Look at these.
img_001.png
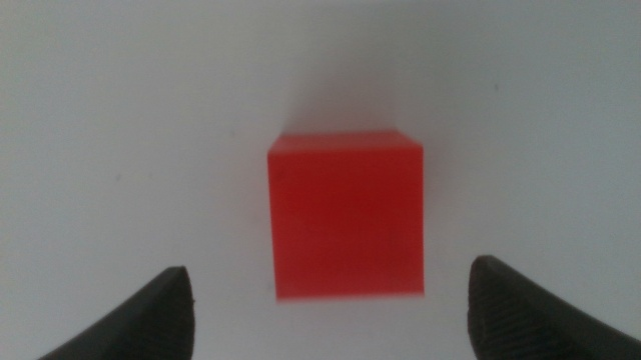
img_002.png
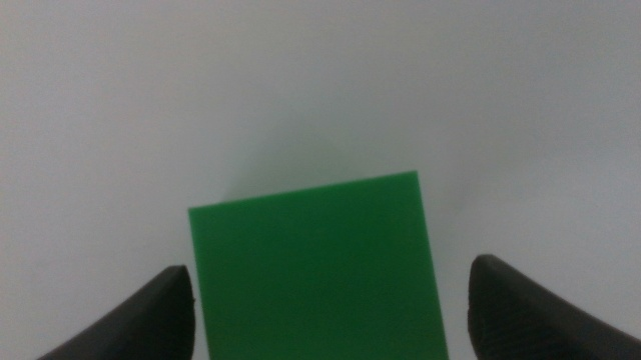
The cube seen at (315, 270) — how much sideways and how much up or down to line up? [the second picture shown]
Left 0.6 centimetres; up 1.3 centimetres
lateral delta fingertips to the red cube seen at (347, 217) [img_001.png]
Right 0.4 centimetres
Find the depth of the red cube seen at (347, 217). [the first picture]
14.2 centimetres
